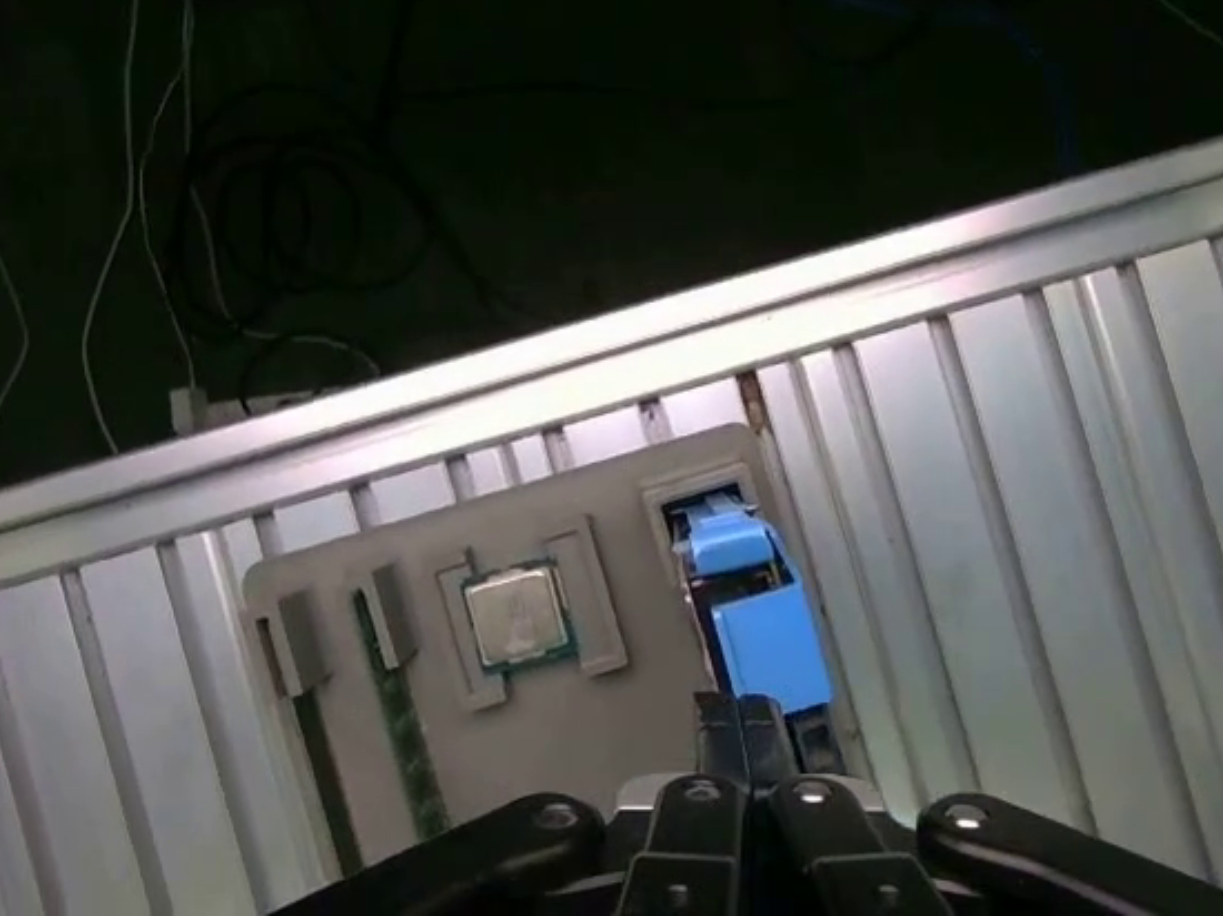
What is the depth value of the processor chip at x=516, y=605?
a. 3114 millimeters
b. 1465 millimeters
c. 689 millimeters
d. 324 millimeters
d.
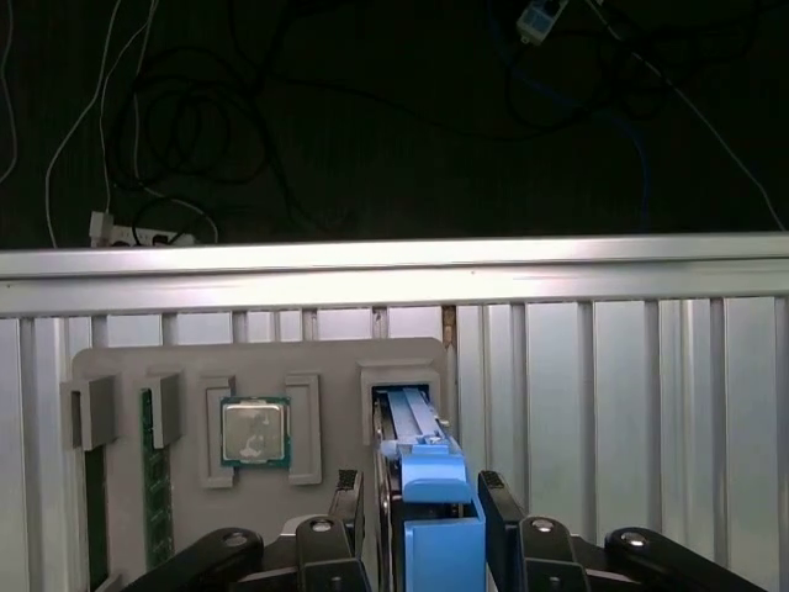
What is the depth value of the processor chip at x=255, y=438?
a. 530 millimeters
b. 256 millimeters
b.
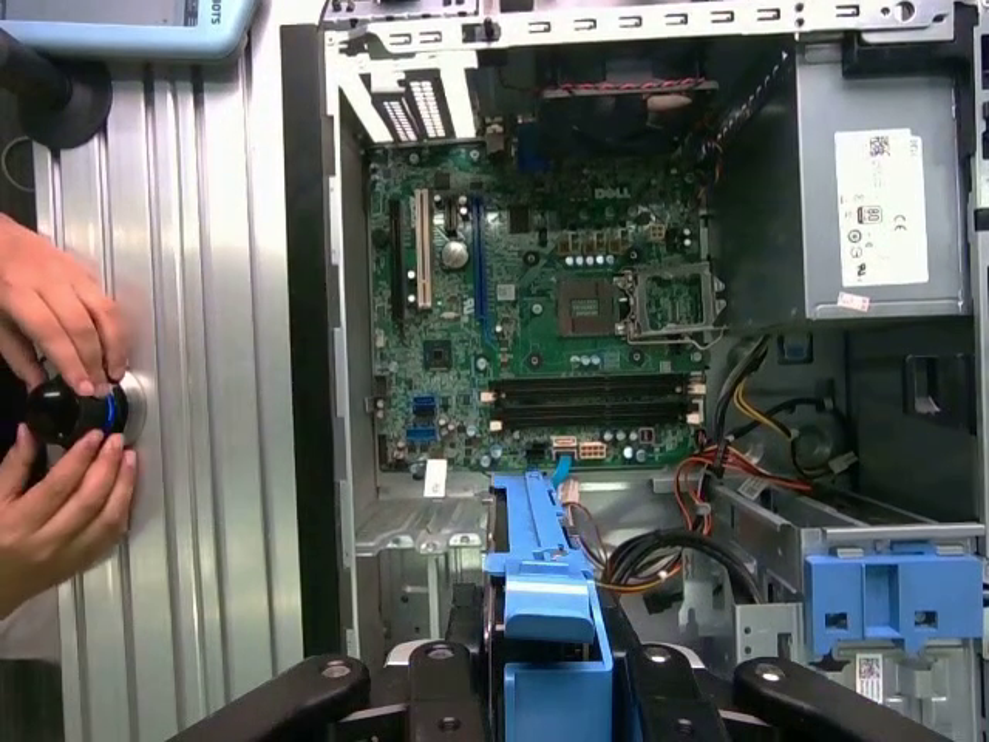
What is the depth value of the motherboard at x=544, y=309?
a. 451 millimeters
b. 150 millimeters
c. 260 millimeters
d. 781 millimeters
a.
